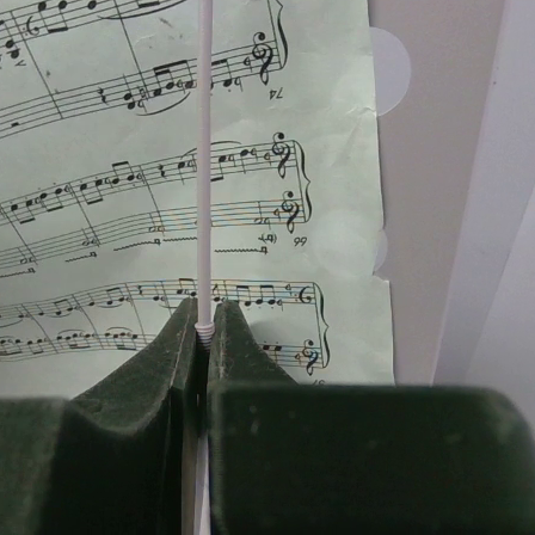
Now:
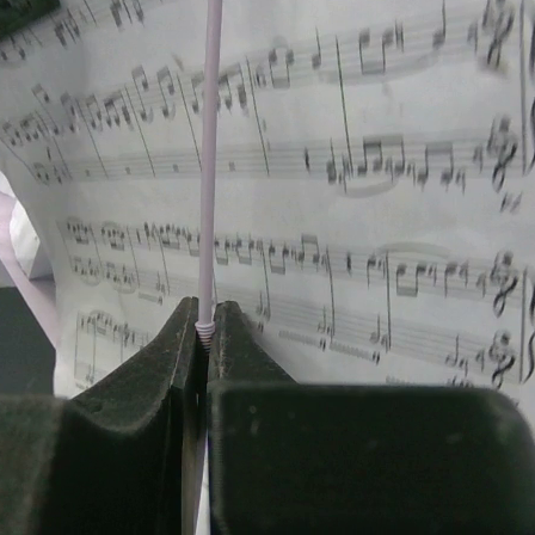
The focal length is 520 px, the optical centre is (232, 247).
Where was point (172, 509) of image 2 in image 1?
on the gripper
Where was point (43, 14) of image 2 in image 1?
moved
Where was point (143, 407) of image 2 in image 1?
on the gripper
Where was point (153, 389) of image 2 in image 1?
on the gripper
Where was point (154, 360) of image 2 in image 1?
on the gripper
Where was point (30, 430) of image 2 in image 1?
on the gripper
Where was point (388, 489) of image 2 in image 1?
on the gripper
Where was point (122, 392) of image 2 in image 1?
on the gripper
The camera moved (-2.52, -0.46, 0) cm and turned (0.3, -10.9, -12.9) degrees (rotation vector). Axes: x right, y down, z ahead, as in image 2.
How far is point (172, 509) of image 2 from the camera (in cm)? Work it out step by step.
Same point in image 1: it moves with the camera, so can't triangulate
Depth ≈ 6.7 cm
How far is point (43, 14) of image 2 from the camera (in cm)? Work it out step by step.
Same point in image 1: it moved, so can't triangulate
Depth ≈ 14.4 cm
